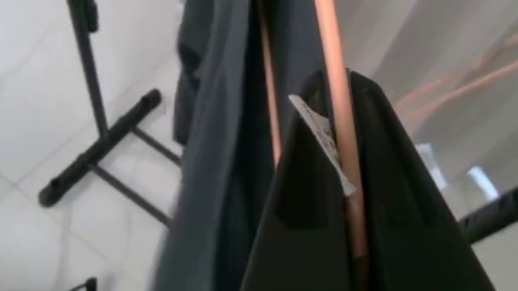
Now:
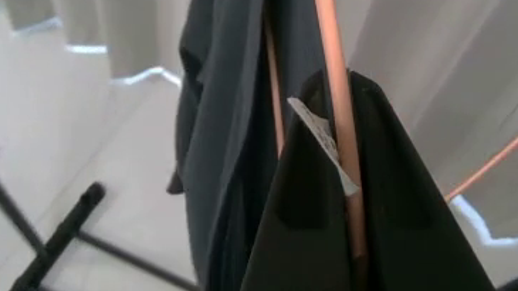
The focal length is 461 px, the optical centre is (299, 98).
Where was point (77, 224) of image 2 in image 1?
[134, 121]
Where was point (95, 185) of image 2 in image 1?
[154, 91]
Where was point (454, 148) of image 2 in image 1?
[486, 116]
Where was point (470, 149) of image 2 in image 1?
[501, 118]
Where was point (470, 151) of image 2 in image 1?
[500, 120]
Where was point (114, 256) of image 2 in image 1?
[163, 154]
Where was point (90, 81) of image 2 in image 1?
[160, 3]
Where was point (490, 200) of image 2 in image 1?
[508, 175]
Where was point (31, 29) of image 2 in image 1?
out of view
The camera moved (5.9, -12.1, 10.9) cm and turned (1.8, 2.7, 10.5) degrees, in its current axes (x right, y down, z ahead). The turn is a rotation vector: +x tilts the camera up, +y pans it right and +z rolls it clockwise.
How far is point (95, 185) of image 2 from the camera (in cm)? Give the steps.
Same point in image 1: (154, 91)
Lens distortion: small
Corrected for the turn = (154, 91) rotated by (-1.8, -2.7, -10.5) degrees = (132, 134)
Shift in y = 134 - 185 = -51 px
Pixels from centre = 134 - 98 = 36 px
Depth = (focal length * move down - pixels from centre * move ahead) / shift = (461 * (-12.1) - 36 * 10.9) / (-51) = (-5578.1 - 392.4) / (-51) = -5970.5 / (-51) = 117.1 cm
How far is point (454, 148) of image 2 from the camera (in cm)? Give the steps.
Same point in image 1: (486, 116)
Lens distortion: small
Corrected for the turn = (486, 116) rotated by (-1.8, -2.7, -10.5) degrees = (463, 98)
Shift in y = 98 - 148 = -50 px
Pixels from centre = 98 - 98 = 0 px
Depth = (focal length * move down - pixels from centre * move ahead) / shift = (461 * (-12.1) - 0 * 10.9) / (-50) = (-5578.1 - 0) / (-50) = -5578.1 / (-50) = 111.6 cm
